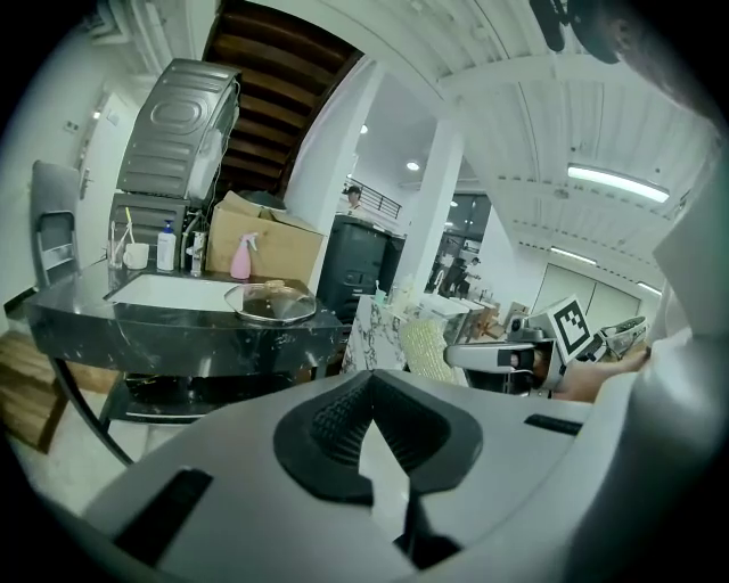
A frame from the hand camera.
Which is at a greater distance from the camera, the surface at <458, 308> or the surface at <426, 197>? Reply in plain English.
The surface at <458, 308> sits farther back.

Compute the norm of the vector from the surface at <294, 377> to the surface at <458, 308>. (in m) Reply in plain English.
1.85 m

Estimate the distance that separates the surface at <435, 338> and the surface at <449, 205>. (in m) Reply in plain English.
I'd say 1.66 m.

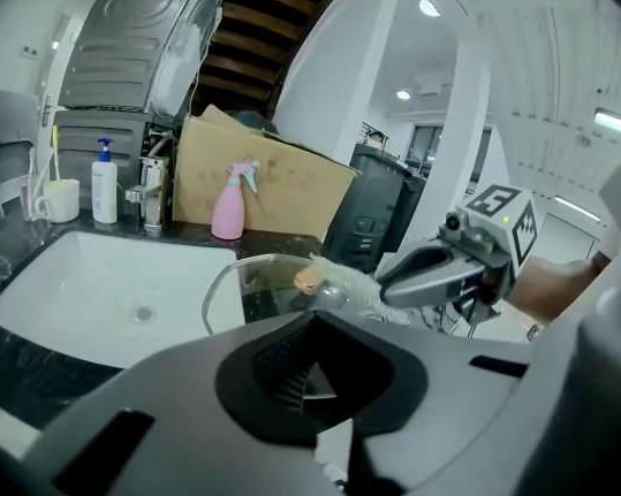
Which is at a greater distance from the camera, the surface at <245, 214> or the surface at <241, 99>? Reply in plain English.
The surface at <241, 99> sits farther back.

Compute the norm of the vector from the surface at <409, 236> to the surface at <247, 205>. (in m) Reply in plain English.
1.25 m

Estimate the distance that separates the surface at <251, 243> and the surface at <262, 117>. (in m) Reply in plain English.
I'd say 1.16 m.

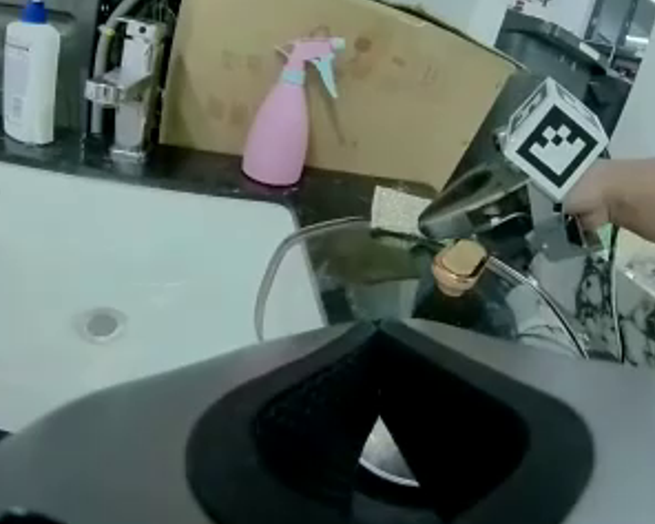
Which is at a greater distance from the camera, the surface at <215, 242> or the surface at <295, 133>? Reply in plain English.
The surface at <295, 133> sits farther back.

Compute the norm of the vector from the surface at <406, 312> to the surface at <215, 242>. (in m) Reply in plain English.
0.21 m

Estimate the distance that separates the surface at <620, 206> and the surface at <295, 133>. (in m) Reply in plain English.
I'd say 0.38 m.

